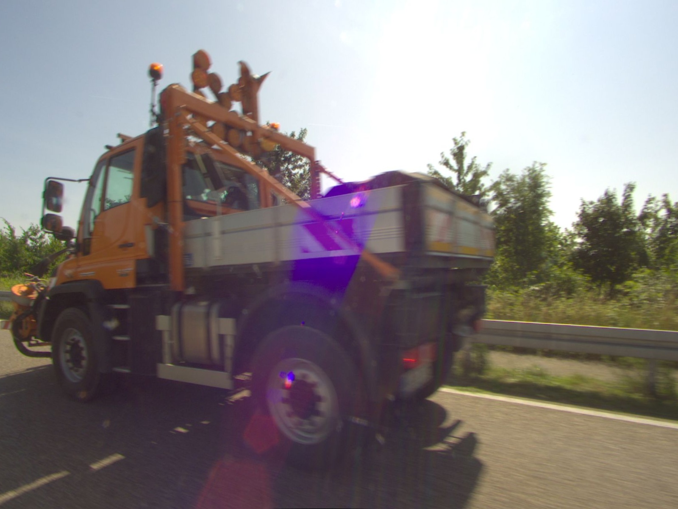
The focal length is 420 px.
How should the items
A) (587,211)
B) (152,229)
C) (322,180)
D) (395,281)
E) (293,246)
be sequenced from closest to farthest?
(395,281), (293,246), (152,229), (322,180), (587,211)

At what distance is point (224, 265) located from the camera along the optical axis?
3.37 meters

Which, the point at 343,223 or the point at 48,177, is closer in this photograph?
the point at 343,223

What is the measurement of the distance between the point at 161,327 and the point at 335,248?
2.05 meters

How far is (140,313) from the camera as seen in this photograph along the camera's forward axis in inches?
156

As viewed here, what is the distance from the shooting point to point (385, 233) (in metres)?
2.67

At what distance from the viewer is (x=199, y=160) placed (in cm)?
408

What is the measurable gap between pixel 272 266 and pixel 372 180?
101cm

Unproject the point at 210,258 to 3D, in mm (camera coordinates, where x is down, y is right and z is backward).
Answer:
(28, -1096, -3481)

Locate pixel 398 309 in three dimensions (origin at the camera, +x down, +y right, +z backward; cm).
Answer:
(41, 46, -323)

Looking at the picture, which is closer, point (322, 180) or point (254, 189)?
point (254, 189)

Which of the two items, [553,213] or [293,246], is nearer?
[293,246]

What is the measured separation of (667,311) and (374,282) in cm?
703

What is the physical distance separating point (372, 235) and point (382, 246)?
100 mm

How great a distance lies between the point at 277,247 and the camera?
308cm

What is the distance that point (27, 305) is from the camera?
5302 mm

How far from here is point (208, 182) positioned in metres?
4.45

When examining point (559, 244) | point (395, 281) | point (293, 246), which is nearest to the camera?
point (395, 281)

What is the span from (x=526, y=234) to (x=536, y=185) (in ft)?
4.69

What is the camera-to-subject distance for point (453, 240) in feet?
10.5

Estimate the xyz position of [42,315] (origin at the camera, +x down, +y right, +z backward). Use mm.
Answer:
(717, -3612, -4886)

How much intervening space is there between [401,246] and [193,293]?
200 cm

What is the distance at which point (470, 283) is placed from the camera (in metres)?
3.71
